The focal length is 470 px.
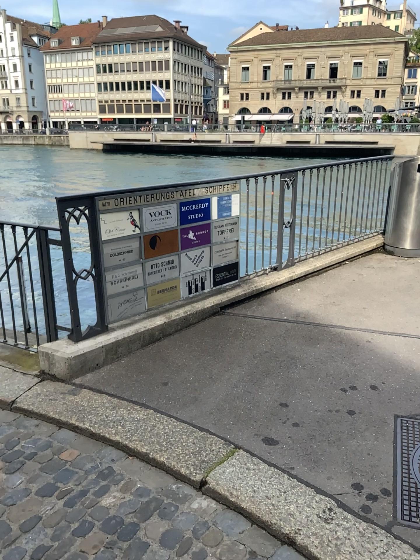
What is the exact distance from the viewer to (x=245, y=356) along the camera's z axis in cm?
329

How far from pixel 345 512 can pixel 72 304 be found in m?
2.07

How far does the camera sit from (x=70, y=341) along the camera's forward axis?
10.6 ft

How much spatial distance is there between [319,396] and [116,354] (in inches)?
56.9

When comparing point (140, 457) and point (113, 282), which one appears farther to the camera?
point (113, 282)

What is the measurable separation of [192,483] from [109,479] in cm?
41

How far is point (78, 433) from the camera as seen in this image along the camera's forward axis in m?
2.63

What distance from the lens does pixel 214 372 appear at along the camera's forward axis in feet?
10.2

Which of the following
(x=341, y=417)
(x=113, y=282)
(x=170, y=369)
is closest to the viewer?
(x=341, y=417)

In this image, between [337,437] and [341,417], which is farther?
[341,417]

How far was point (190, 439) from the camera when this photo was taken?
2.48 meters

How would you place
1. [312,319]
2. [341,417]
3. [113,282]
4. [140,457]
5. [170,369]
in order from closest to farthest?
[140,457], [341,417], [170,369], [113,282], [312,319]

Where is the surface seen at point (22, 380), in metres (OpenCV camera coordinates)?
(-1.26, 0.72, 3.14)

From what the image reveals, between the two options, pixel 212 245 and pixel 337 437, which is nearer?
pixel 337 437

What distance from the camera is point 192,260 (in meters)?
3.83

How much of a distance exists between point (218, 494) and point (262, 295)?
2.42m

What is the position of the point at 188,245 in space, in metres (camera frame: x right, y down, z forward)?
(-0.17, -0.23, 3.76)

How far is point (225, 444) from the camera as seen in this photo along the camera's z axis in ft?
7.99

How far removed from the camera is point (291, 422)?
8.48 feet

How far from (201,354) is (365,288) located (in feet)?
6.42

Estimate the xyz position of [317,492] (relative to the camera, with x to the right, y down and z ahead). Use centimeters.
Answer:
(48, 98, 209)

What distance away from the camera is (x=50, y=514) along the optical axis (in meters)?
2.06

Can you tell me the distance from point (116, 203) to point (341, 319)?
6.58 ft
